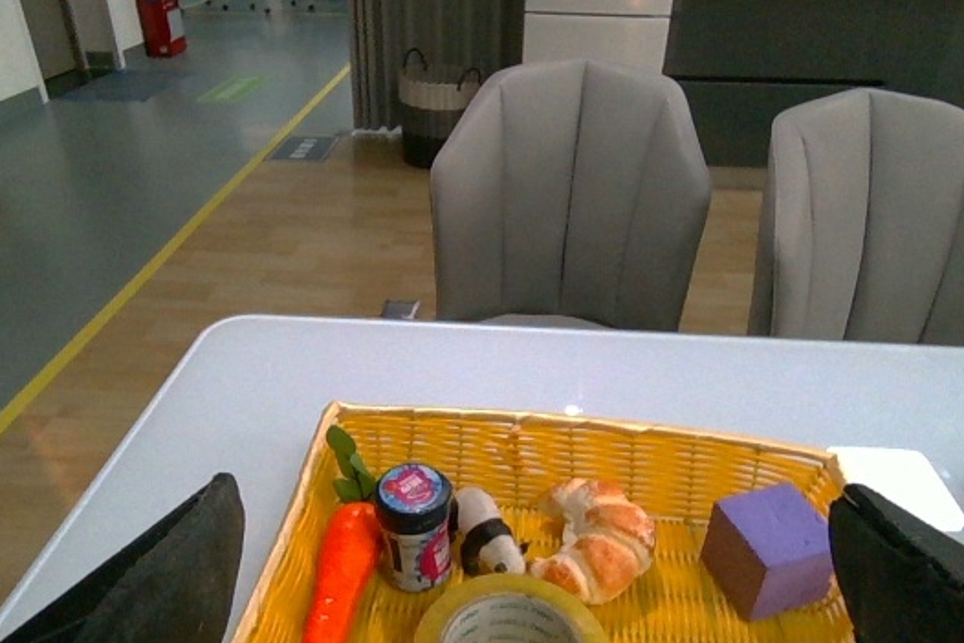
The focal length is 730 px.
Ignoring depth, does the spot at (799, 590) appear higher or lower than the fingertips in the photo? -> Lower
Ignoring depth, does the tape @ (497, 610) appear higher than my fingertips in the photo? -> No
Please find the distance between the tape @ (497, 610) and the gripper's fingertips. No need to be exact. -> Roughly 0.36 m
